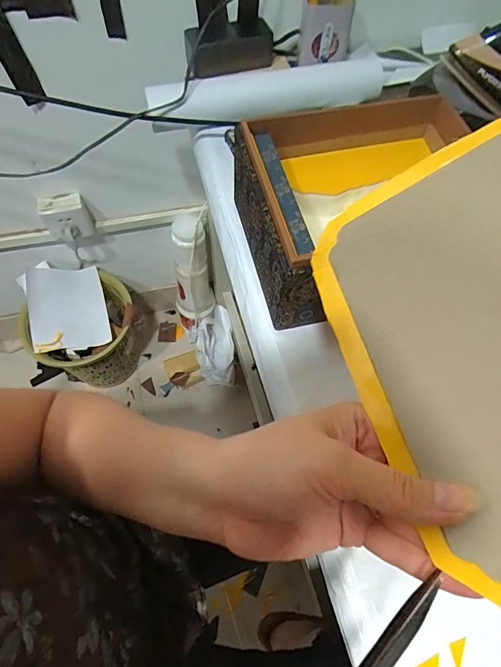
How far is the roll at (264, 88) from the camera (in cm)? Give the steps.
Edge pixels: (146, 103), (383, 69)
True span ~ 35.5 cm
Span in the image = sqrt((383 - 146)**2 + (103 - 69)**2) = 239 px
Focal length ~ 410 px
Distance from the camera = focal length * true span / span in the image = 410 * 35.5 / 239 = 60.9 cm
